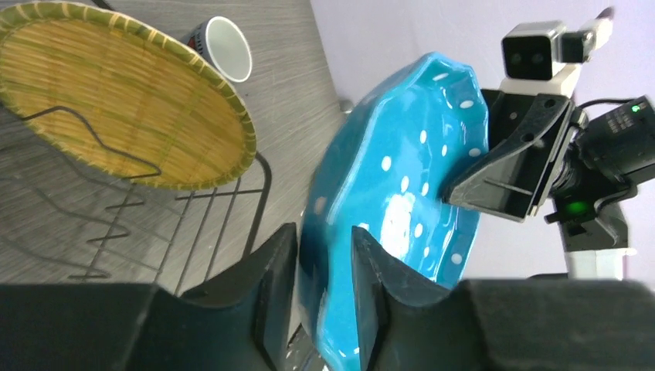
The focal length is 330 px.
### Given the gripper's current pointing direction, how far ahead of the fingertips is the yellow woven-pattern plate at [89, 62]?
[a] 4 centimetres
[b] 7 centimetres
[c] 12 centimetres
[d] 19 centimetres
[c]

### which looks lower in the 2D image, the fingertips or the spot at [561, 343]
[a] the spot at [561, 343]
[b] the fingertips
[a]

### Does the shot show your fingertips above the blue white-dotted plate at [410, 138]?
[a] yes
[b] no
[b]

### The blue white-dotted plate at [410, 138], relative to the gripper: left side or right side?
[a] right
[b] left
[a]

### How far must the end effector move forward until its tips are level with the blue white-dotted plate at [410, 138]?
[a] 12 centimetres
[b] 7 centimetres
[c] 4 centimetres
[b]

